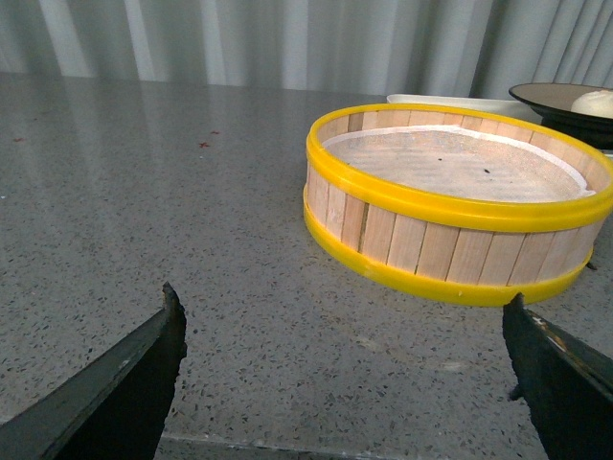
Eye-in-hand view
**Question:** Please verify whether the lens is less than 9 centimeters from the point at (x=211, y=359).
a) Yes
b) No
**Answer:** b) No

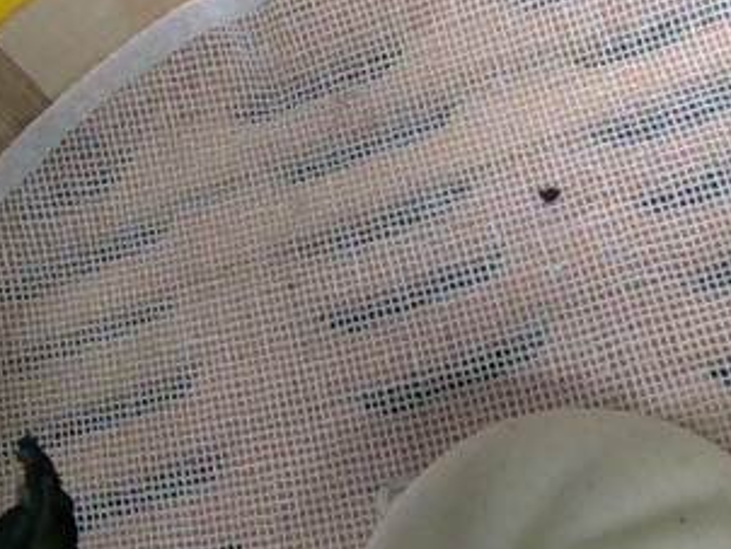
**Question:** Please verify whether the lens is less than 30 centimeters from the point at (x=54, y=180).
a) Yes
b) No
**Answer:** a) Yes

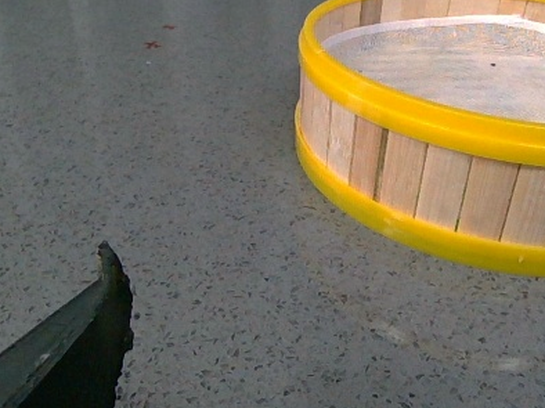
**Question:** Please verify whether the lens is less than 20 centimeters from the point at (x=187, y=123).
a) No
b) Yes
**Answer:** a) No

